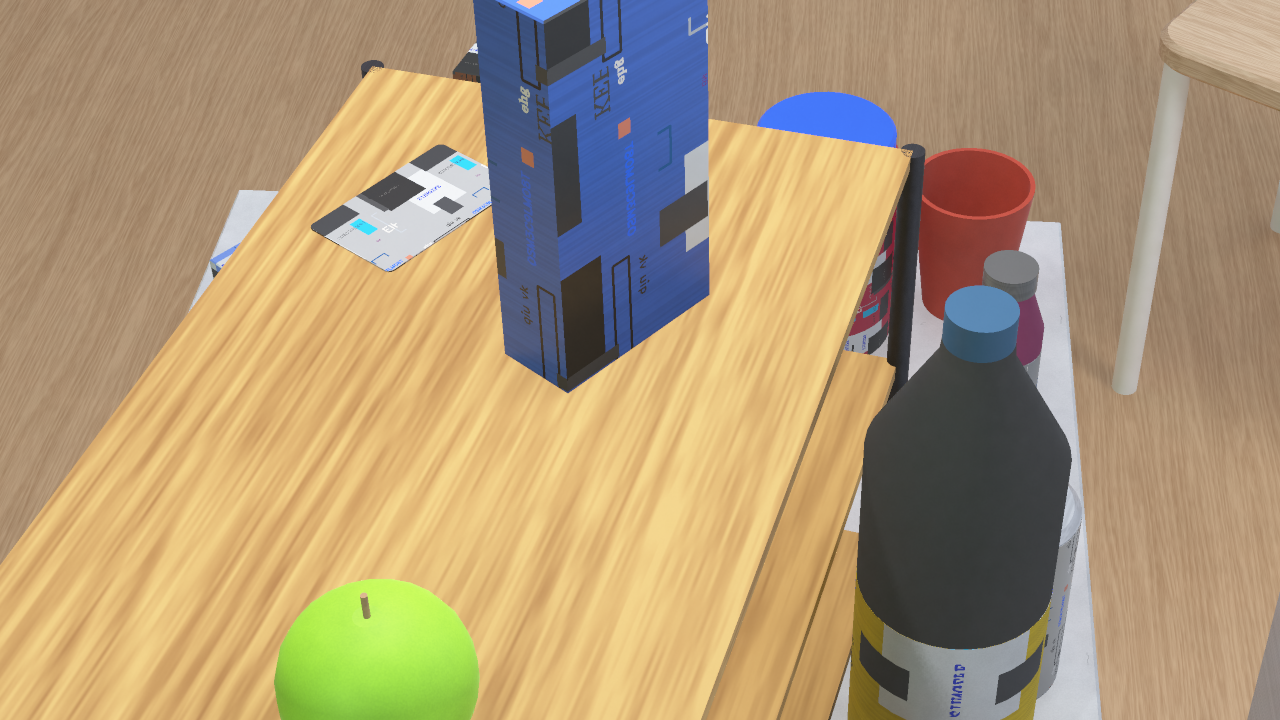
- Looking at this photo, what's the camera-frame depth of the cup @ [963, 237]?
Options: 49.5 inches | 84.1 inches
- 49.5 inches
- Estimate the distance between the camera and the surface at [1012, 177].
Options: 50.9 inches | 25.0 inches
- 50.9 inches
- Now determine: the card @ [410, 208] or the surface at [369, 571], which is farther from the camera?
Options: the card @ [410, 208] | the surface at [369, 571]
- the card @ [410, 208]
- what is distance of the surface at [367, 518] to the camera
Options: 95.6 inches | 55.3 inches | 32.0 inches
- 32.0 inches
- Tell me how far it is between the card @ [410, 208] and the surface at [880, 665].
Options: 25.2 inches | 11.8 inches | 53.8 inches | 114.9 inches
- 11.8 inches
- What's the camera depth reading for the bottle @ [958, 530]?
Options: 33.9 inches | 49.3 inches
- 33.9 inches
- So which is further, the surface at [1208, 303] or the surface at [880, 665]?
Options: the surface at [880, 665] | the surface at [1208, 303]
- the surface at [1208, 303]
